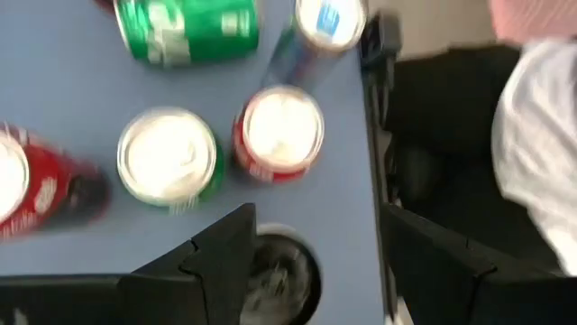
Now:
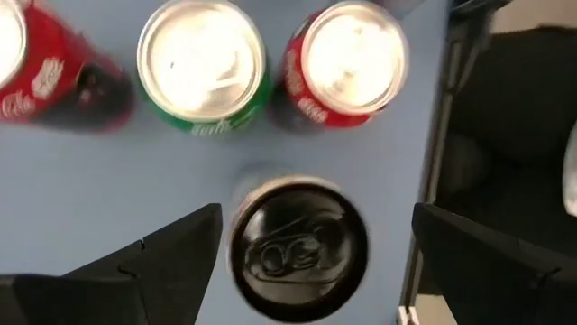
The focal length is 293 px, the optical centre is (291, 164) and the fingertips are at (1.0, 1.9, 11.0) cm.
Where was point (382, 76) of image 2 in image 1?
[308, 135]
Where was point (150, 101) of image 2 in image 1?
[129, 195]
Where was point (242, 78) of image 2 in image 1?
[201, 159]
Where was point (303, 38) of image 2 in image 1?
[242, 121]
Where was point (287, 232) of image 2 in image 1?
[257, 273]
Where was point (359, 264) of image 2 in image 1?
[317, 285]
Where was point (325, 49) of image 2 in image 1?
[261, 125]
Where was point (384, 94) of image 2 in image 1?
[313, 148]
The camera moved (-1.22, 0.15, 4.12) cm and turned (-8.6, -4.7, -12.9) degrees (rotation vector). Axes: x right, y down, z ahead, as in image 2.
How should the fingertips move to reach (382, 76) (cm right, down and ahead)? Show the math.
In image 1: (308, 135)
Lens distortion: small
Corrected for the turn = (308, 135) rotated by (8.6, 4.7, 12.9) degrees = (344, 97)
Shift in x = 344 − 382 = -38 px
Pixels from centre = 344 − 291 = 53 px
Depth = (focal length × move right − pixels from centre × move ahead) / shift = (293 × (-1.22) − 53 × 4.12) / (-38) = (-357.46 − 218.36) / (-38) = -575.82 / (-38) = 15.2 cm
Right of the camera = (x − centre x) × depth / focal length = (382 − 291) × 15.2 / 293 = 4.7 cm
Down from the camera = (y − centre y) × depth / focal length = (76 − 164) × 15.2 / 293 = -4.6 cm
From the fingertips = (right, down, depth) − fingertips = (4.7, -4.6, 15.2) − (1.0, 1.9, 11.0) = (3.7, -6.5, 4.2) cm
Between the fingers? no
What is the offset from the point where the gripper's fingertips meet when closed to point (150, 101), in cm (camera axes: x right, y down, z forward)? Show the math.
In image 1: (129, 195)
Lens distortion: small
Corrected for the turn = (129, 195) rotated by (8.6, 4.7, 12.9) degrees = (160, 118)
Shift in y = 118 − 101 = 17 px
Pixels from centre = 118 − 164 = -46 px
Depth = (focal length × move down − pixels from centre × move ahead) / shift = (293 × 0.15 − (-46) × 4.12) / 17 = (43.95 − (-189.52)) / 17 = 233.47 / 17 = 13.7 cm
Right of the camera = (x − centre x) × depth / focal length = (150 − 291) × 13.7 / 293 = -6.6 cm
Down from the camera = (y − centre y) × depth / focal length = (101 − 164) × 13.7 / 293 = -2.9 cm
From the fingertips = (right, down, depth) − fingertips = (-6.6, -2.9, 13.7) − (1.0, 1.9, 11.0) = (-7.6, -4.8, 2.7) cm
Between the fingers? no
